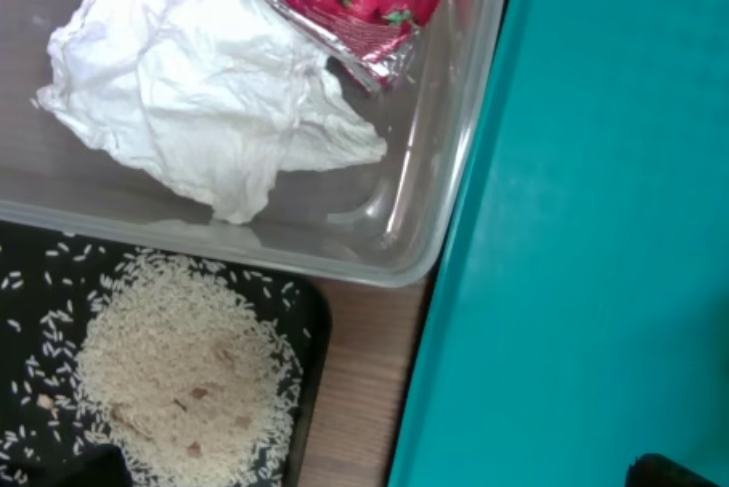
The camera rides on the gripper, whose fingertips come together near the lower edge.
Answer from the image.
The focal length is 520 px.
Query: Straight-line distance, gripper fingertips to the red wrapper in cm? Digits only.
Result: 22.8
Query: how far is the teal tray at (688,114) off the gripper line vertically in the hand cam
Report lengths in cm. Digits only. Count up as positive.
Result: 3.1
Query: Given the gripper's current pointing direction, how far ahead of the fingertips is the teal tray in cm? Digits only.
Result: 24.9
Query: Before grasping the teal tray, does the gripper need to go left? Write 1 for yes and 0 for no.
Result: 0
